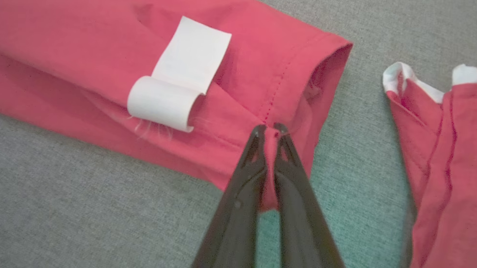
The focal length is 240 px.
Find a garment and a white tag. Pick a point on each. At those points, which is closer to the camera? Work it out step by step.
Garment: at (69, 15), depth ≈ 12.5 cm
White tag: at (163, 95), depth ≈ 10.0 cm
Depths: 10.0 < 12.5
Answer: white tag
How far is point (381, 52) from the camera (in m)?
0.161
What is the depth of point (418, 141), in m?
0.125
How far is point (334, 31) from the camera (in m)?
0.165
